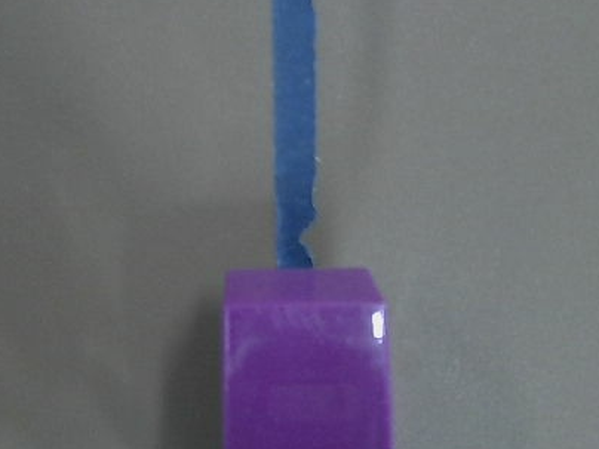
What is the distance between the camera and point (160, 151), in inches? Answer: Maybe 6.1 in.
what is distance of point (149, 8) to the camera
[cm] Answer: It's 14.8 cm away.
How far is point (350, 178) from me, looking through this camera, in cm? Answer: Maybe 16.3 cm.
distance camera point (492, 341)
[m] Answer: The depth is 0.177 m.
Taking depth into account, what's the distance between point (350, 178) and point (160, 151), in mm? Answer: Around 45 mm.
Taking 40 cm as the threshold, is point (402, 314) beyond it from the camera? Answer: No
